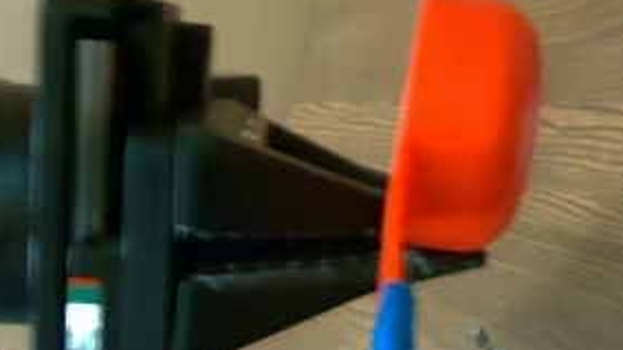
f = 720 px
What's farther from the viewpoint: the spot at pixel x=533, y=342 or the spot at pixel x=64, y=243?
The spot at pixel x=533, y=342.
What's farther from the viewpoint: the spot at pixel x=562, y=199 or the spot at pixel x=186, y=296?
The spot at pixel x=562, y=199.
What's farther from the viewpoint: the spot at pixel x=230, y=126 or the spot at pixel x=84, y=9?
The spot at pixel x=230, y=126.
What depth does the camera see the spot at pixel x=302, y=335 at, in metres?
0.661 m.
Based on this photo, what's the distance between the spot at pixel x=186, y=296 and the spot at pixel x=84, y=9, in metres?
0.059 m.
